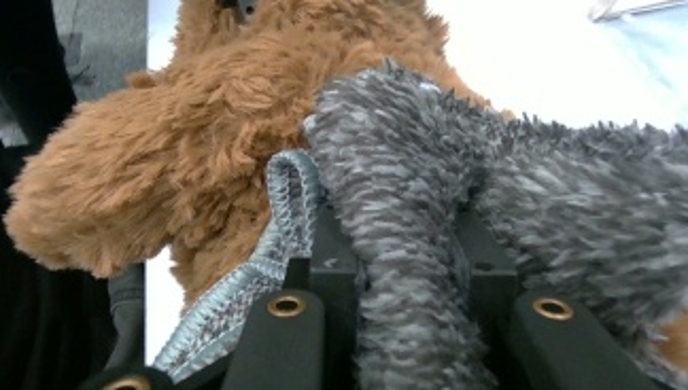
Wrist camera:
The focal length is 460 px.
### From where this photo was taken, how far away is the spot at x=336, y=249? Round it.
About 0.08 meters.

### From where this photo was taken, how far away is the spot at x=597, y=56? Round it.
About 0.29 meters.

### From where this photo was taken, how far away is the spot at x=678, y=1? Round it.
About 0.31 meters.

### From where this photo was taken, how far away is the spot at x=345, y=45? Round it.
About 0.15 meters.

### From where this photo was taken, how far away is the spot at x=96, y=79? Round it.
About 1.29 meters.

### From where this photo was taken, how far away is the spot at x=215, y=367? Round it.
About 0.07 meters.

